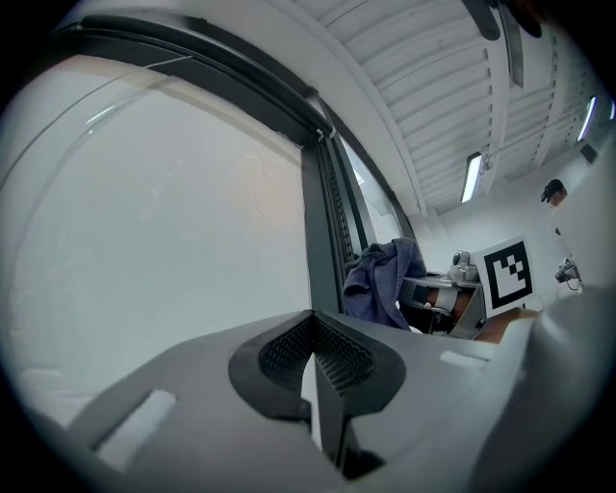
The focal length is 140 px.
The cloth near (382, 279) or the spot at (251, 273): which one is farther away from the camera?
spot at (251, 273)
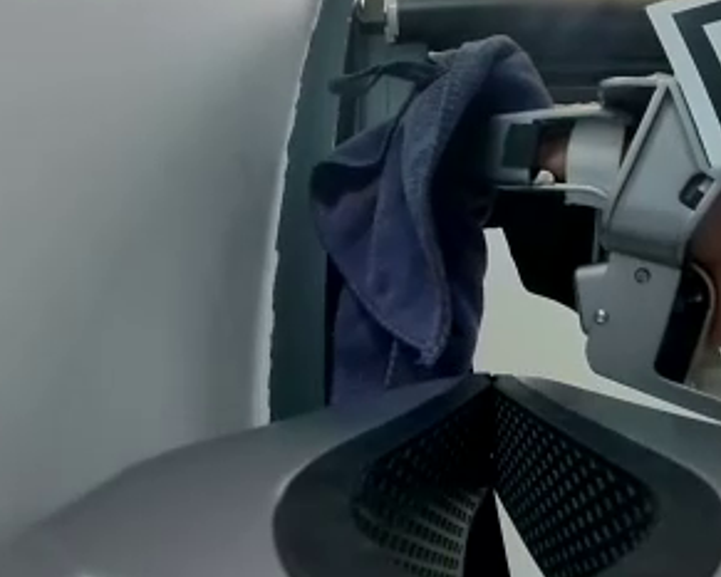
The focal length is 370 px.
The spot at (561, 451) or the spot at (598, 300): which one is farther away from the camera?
spot at (598, 300)
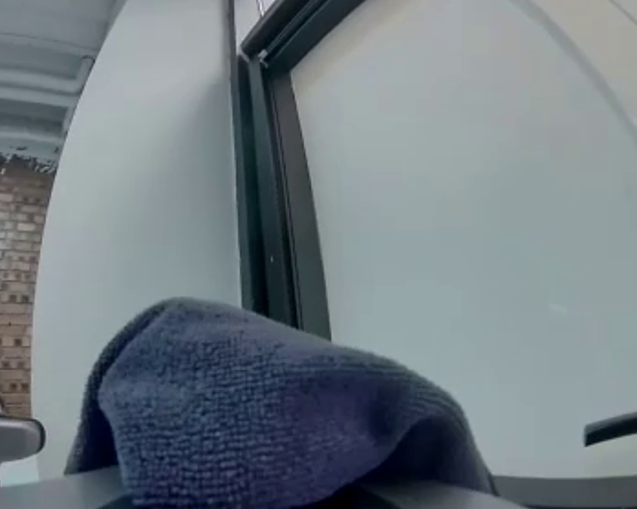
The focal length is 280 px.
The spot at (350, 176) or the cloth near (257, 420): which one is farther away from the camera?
spot at (350, 176)
